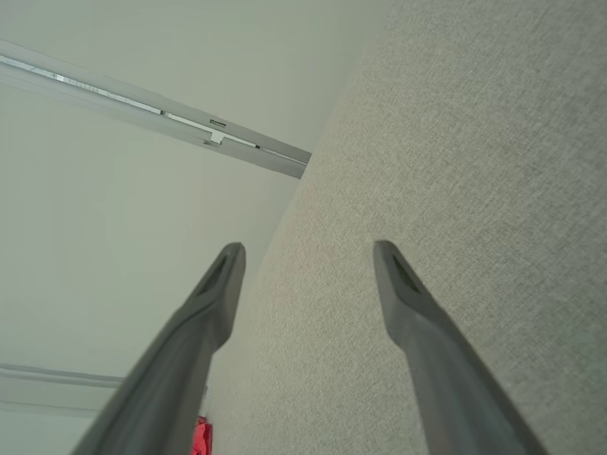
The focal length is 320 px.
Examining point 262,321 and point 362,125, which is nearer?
point 362,125

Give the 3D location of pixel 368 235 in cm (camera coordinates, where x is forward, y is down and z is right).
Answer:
(24.7, 0.6, 5.0)

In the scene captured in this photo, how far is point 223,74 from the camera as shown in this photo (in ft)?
2.159

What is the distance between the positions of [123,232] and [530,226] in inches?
33.19

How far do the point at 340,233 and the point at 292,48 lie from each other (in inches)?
20.59

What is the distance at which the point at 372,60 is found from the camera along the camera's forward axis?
335mm

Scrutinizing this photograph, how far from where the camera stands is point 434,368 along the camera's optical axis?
69mm

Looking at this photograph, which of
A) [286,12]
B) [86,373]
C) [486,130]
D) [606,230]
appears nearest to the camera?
[606,230]

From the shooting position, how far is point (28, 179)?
0.667 m

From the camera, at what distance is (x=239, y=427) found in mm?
409

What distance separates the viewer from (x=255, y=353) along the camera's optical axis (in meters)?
0.415

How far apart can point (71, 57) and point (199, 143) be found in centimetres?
28.0

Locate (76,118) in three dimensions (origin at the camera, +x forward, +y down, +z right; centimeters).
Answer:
(62.6, -21.8, -45.4)

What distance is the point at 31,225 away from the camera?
2.378ft

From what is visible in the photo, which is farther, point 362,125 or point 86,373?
point 86,373

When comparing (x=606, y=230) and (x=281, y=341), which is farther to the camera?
(x=281, y=341)

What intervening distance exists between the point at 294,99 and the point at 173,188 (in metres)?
0.348

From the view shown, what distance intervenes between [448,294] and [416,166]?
0.089 metres

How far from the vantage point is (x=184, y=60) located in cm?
62.8

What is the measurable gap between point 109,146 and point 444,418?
77.9 centimetres

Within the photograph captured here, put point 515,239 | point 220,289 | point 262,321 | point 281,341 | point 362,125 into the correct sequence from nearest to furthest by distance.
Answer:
point 220,289, point 515,239, point 362,125, point 281,341, point 262,321

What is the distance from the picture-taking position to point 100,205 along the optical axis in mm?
735

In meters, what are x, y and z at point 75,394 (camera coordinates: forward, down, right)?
(1.010, 0.541, -0.736)
